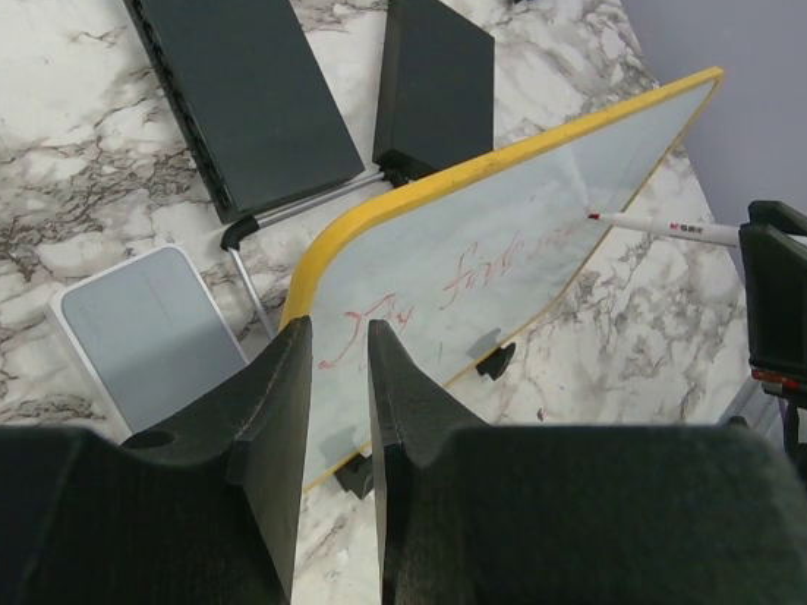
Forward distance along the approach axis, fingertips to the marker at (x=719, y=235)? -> 10.3 centimeters
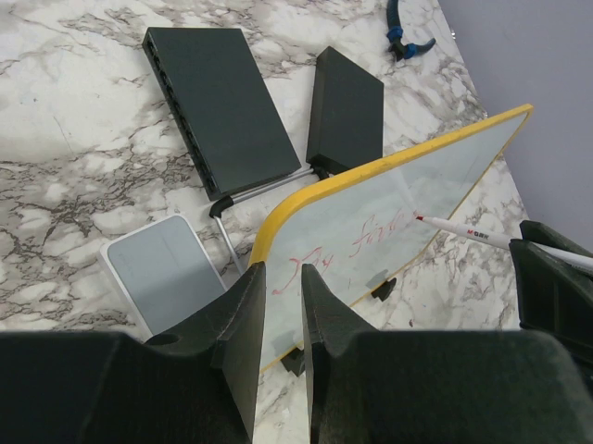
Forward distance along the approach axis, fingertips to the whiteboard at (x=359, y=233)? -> 5.7 centimeters
